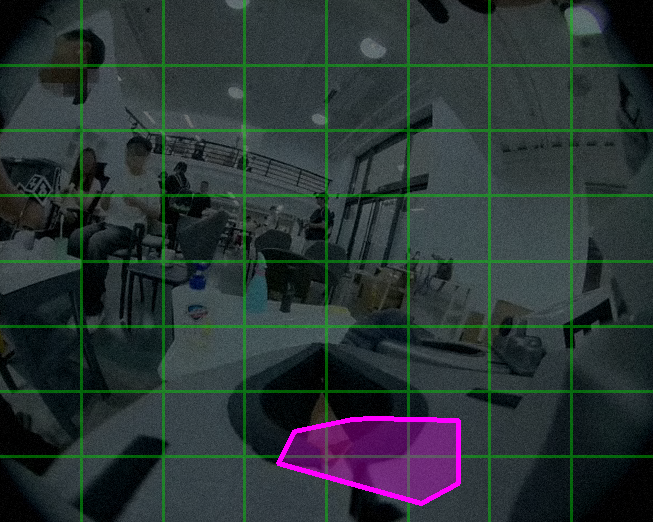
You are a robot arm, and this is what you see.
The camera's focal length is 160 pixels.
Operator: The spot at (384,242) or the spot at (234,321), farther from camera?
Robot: The farther one is the spot at (384,242).
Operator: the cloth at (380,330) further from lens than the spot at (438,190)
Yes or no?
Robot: No.
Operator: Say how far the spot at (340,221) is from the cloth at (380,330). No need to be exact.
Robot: 5.7 meters
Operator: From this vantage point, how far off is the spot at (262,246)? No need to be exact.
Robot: I'd estimate 1.7 meters.
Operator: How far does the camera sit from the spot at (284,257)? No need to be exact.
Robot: Somewhere near 0.9 meters.
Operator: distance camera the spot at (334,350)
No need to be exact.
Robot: 0.1 meters.
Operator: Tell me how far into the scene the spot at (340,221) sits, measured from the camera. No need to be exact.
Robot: 5.6 meters, roughly.
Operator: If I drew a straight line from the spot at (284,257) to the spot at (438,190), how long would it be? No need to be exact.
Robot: Estimated: 2.9 meters.
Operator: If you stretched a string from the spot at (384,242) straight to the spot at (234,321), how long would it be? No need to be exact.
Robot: About 3.8 meters, straight-line.
